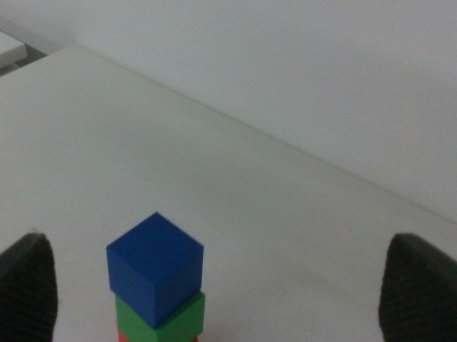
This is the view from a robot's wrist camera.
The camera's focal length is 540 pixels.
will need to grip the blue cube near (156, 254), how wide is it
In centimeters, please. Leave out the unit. 7.0
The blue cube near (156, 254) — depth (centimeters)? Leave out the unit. 36.8
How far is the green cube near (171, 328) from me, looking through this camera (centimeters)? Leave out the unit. 39.5
